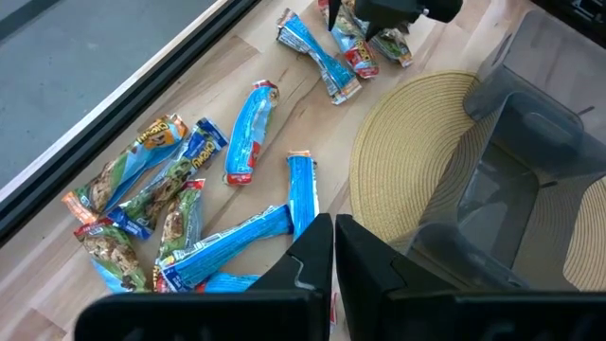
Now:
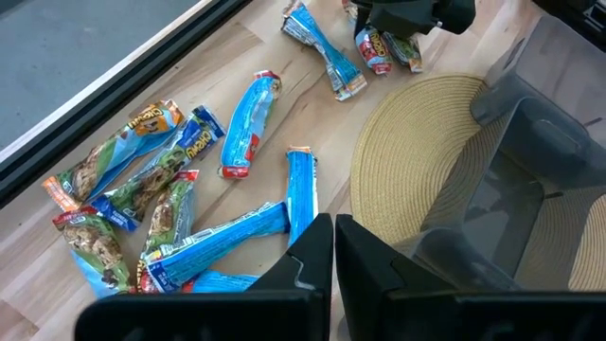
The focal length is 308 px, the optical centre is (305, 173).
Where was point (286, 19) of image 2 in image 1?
[280, 29]
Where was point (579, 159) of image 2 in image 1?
[570, 149]
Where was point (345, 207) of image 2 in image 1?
[345, 207]
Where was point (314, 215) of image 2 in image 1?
[315, 216]
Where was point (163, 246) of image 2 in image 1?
[175, 252]
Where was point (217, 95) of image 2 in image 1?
[218, 106]
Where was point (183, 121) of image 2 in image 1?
[188, 134]
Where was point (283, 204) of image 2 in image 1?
[286, 206]
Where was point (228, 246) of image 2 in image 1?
[236, 249]
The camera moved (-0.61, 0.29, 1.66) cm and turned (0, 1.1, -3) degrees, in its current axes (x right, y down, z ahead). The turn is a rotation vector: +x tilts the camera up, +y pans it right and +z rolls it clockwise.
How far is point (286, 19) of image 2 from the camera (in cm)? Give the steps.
In image 1: (280, 29)
Lens distortion: small
With the camera's turn undone = (280, 29) rotated by (0, -1.1, 3) degrees = (282, 28)
Parallax in y = 28 − 19 = 9 px, too small to triangulate
Depth ≈ 36.9 cm
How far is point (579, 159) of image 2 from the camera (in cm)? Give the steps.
In image 1: (570, 149)
Lens distortion: small
With the camera's turn undone = (570, 149) rotated by (0, -1.1, 3) degrees = (561, 163)
Parallax in x = 561 − 579 = -18 px
Pixels from centre = 561 − 305 = 256 px
Depth = (focal length × move right − pixels from centre × move ahead) ÷ parallax = (308 × (-0.61) − 256 × 1.66) ÷ (-18) = (-187.88 − 424.96) ÷ (-18) = -612.84 ÷ (-18) = 34.0 cm
